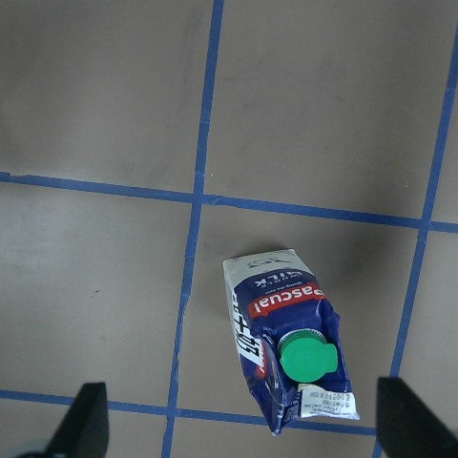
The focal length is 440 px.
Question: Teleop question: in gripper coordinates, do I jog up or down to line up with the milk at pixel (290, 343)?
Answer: Down.

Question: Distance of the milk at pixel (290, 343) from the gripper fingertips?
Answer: Roughly 4.9 in.

